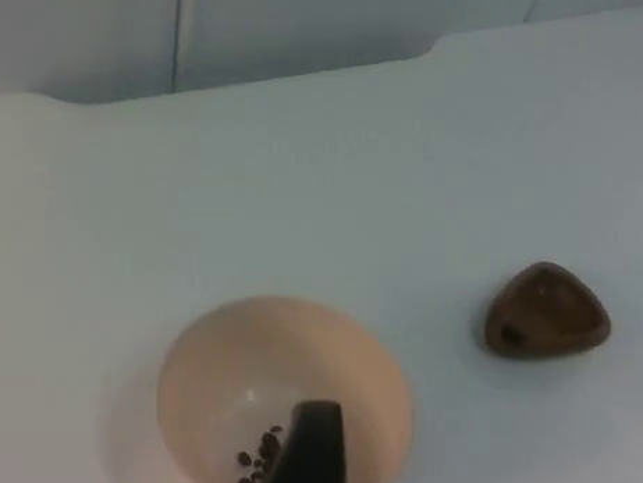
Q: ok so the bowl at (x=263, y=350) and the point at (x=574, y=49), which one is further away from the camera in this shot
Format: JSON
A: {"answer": "point at (x=574, y=49)"}
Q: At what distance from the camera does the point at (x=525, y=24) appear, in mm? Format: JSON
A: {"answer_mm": 931}
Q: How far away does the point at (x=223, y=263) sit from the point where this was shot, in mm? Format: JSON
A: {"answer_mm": 627}
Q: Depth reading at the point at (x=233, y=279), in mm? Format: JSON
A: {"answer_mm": 618}
